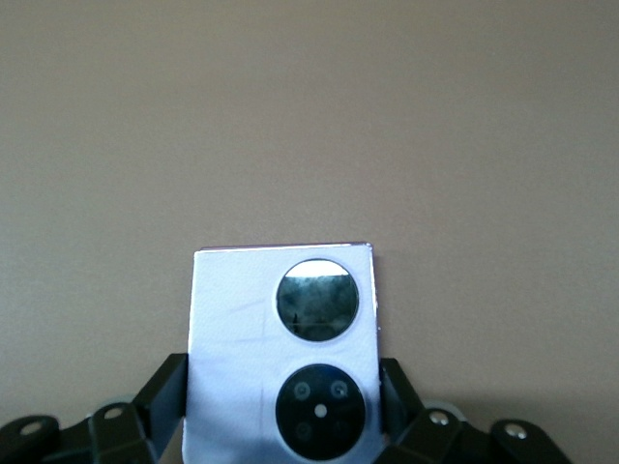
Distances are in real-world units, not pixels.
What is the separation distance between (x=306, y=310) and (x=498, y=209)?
9.8 centimetres

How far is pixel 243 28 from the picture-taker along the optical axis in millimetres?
215

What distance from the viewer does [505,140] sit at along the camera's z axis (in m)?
0.18

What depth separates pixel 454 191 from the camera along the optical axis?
6.82 inches

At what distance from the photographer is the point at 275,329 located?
0.478ft

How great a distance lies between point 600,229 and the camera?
6.34 inches

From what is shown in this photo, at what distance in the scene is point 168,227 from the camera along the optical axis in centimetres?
18.3

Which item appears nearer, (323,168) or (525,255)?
(525,255)

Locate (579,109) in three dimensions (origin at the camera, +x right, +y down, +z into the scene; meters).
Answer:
(0.129, -0.060, 0.178)

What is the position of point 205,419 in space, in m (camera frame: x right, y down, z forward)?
(-0.040, 0.070, 0.139)

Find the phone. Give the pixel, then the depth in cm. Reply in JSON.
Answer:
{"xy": [280, 319], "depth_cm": 14.7}

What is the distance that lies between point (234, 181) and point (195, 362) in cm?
8.7

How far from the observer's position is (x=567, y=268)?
0.518 feet

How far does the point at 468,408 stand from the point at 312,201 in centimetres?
10.9

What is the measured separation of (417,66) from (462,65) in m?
0.02

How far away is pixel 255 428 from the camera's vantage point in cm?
13.7

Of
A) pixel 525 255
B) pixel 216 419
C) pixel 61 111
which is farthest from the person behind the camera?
pixel 61 111

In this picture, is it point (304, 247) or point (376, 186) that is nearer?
point (304, 247)
